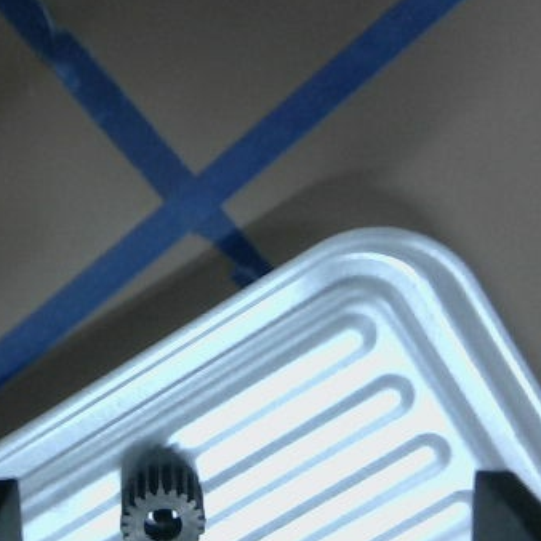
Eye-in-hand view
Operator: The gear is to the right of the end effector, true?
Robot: no
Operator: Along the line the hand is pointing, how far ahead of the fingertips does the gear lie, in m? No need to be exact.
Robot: Close to 0.03 m.
